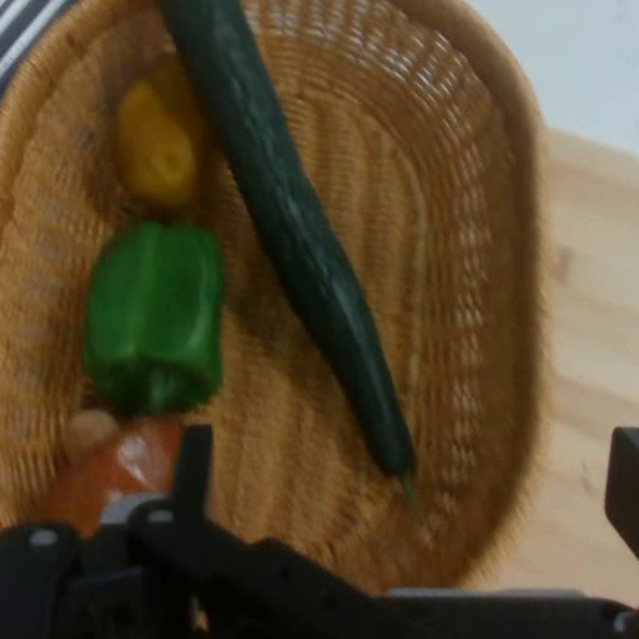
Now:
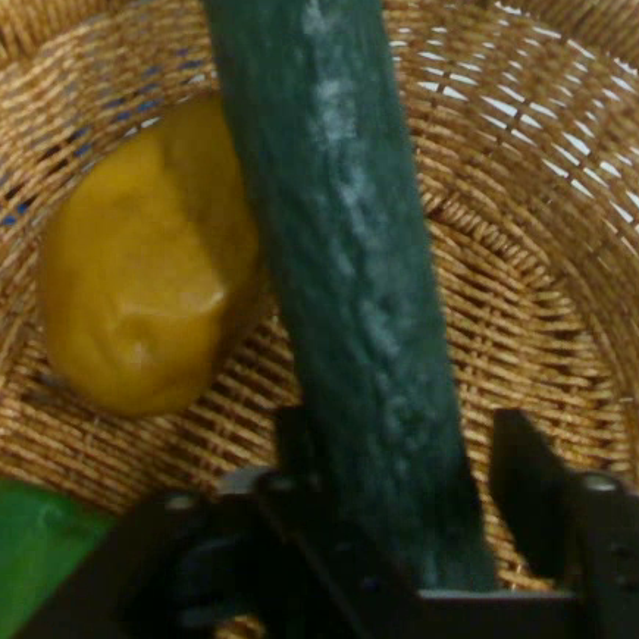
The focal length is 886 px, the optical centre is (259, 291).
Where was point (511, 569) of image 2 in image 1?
[376, 242]
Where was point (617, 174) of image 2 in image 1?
[377, 48]
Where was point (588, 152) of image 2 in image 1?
[361, 42]
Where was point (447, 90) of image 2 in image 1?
[286, 31]
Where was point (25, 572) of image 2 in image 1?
[153, 246]
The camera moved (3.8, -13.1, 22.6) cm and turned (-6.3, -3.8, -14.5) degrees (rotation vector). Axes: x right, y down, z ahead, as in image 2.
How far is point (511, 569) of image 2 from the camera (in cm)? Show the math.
In image 1: (376, 242)
Lens distortion: small
With the camera's turn undone = (376, 242) rotated by (6.3, 3.8, 14.5) degrees = (459, 182)
Disparity in y = 182 - 569 = -387 px
Pixels from centre = 182 - 291 = -109 px
Depth = (focal length · move down - pixels from centre · move ahead) / disparity = (886 · (-13.1) - (-109) · 22.6) / (-387) = (-11606.6 - (-2463.4)) / (-387) = -9143.2 / (-387) = 23.6 cm
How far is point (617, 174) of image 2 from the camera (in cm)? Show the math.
In image 1: (377, 48)
Lens distortion: small
With the camera's turn undone = (377, 48) rotated by (6.3, 3.8, 14.5) degrees = (515, -16)
Disparity in y = -16 - 174 = -190 px
Pixels from centre = -16 - 291 = -307 px
Depth = (focal length · move down - pixels from centre · move ahead) / disparity = (886 · (-13.1) - (-307) · 22.6) / (-190) = (-11606.6 - (-6938.2)) / (-190) = -4668.4 / (-190) = 24.6 cm
